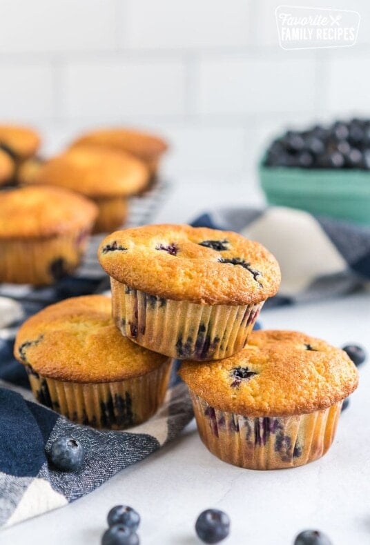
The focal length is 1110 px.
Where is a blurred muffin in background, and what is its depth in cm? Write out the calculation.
Pixel: (96, 180)
Opposite edges: (34, 166), (137, 192)
Span in pixels = √((137 - 34)² + (192 - 166)²) = 106 px
True span ≈ 6.8 cm
Distance from the camera = focal length · true span / span in pixels = 1110 · 6.8 / 106 = 71.2 cm
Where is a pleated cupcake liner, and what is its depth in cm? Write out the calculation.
Pixel: (182, 323)
Opposite edges: (113, 312), (247, 336)
Span in pixels = √((247 - 113)² + (336 - 312)²) = 136 px
True span ≈ 5.5 cm
Distance from the camera = focal length · true span / span in pixels = 1110 · 5.5 / 136 = 44.9 cm
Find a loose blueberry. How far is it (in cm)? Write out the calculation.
Pixel: (67, 454)
Opposite edges: (56, 440), (79, 468)
Span in pixels = √((79 - 56)² + (468 - 440)²) = 36 px
True span ≈ 1.4 cm
Distance from the camera = focal length · true span / span in pixels = 1110 · 1.4 / 36 = 43.2 cm
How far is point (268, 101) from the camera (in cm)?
93.1
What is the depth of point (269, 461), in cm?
44.0
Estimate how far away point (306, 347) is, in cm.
46.3
